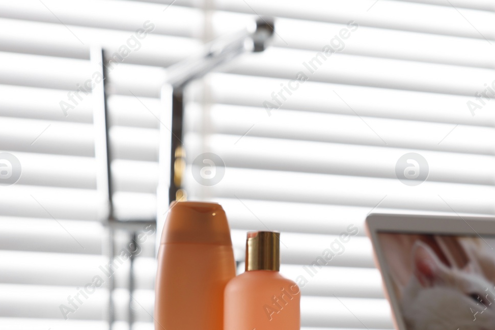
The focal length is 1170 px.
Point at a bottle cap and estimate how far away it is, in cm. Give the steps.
Location: (196, 224)
Opposite edges: (163, 223), (227, 225)
Span in the image = sqrt((227 - 163)^2 + (225 - 223)^2) = 64 px
Physical span ≈ 4.6 cm
Depth = focal length * physical span / span in the image = 1170 * 4.6 / 64 = 84.1 cm
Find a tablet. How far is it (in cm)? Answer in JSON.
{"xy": [479, 319], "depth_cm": 100.5}
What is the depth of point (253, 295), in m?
0.80
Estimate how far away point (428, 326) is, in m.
0.98
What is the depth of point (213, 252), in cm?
82.7
